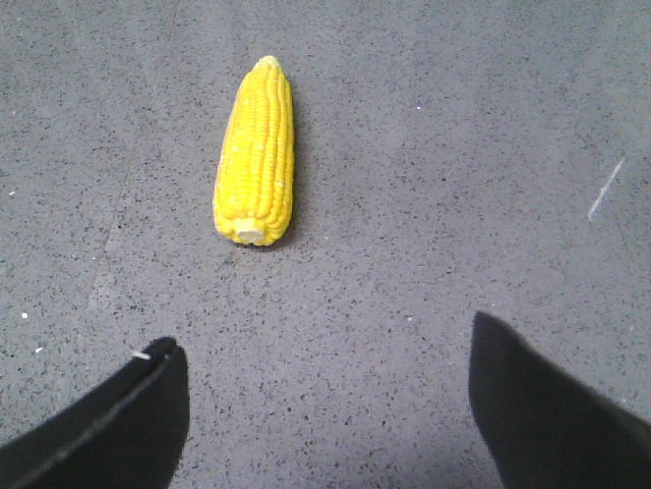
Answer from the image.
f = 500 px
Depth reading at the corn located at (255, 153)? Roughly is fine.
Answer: Approximately 0.33 m.
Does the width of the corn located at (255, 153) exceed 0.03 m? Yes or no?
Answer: Yes.
